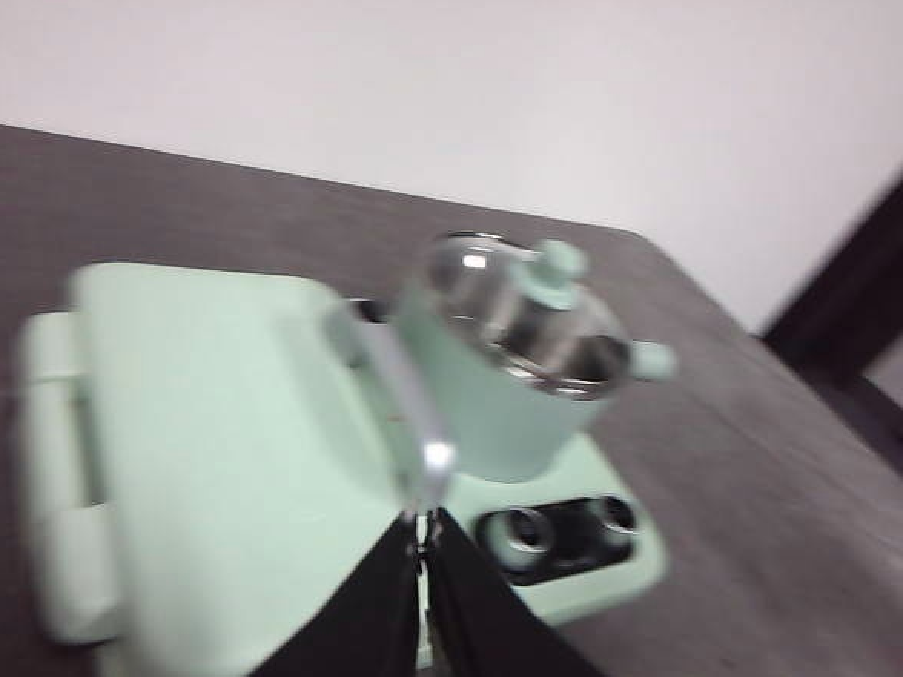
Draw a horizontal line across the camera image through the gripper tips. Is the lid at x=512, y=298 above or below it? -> above
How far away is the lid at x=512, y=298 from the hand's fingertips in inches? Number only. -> 13.5
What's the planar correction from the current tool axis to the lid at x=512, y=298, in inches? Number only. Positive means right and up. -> (2.2, -1.9)
